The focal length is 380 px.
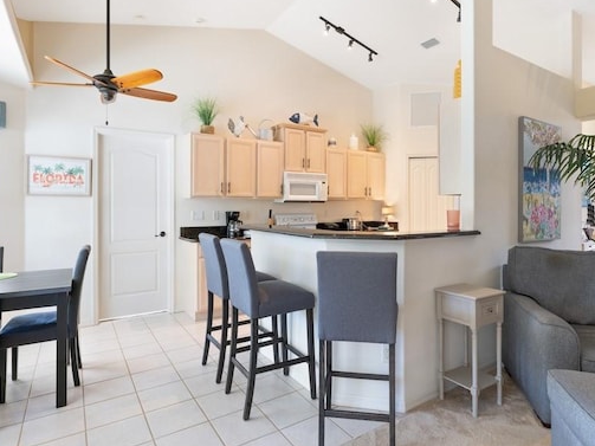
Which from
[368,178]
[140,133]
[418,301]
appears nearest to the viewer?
[418,301]

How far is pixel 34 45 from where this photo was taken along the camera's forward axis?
4.00 meters

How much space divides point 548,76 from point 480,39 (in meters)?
1.13

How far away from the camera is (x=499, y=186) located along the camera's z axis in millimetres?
3020

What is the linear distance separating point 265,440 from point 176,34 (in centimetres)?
451

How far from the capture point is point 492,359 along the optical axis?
2.95m

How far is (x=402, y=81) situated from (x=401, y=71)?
268 mm

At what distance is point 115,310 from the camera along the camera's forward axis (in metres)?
4.56

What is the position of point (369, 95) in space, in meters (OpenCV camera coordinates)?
(1.23, -2.17, 6.35)

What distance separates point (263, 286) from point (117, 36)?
141 inches

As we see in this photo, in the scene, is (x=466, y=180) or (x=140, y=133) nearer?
(x=466, y=180)

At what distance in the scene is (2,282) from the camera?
108 inches

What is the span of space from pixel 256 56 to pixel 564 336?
15.7 feet

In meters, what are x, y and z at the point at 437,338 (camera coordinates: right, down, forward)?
(0.94, 0.78, 2.56)

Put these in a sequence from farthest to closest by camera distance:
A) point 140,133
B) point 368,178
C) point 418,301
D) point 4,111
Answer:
point 368,178 → point 140,133 → point 4,111 → point 418,301

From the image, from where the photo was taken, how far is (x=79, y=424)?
7.81ft

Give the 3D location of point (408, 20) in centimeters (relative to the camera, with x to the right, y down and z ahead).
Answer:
(133, -241, 441)

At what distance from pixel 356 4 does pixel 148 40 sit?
8.14 feet

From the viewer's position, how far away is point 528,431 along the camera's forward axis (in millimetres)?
2165

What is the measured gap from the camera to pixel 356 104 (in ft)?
20.4

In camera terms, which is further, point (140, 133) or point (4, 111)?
point (140, 133)

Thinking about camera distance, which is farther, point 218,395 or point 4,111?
point 4,111

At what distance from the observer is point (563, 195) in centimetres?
360
